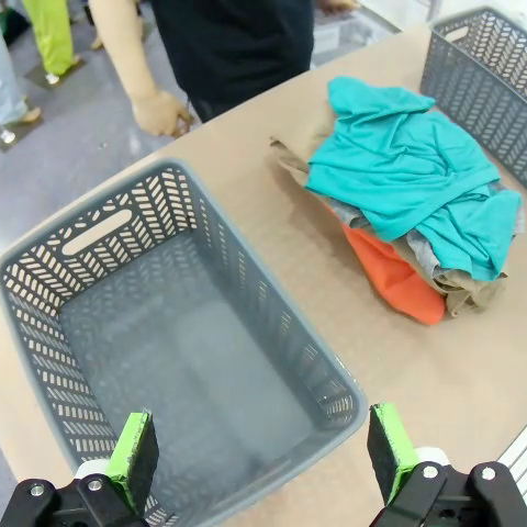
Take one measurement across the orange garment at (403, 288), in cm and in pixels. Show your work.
Physical size ≈ 15.8 cm
Edge pixels: (342, 228), (438, 322)
Apparent size = sqrt((438 - 342)^2 + (322 - 228)^2) = 134 px
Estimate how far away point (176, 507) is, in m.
0.362
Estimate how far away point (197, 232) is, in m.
0.471
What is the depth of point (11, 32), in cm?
208.9
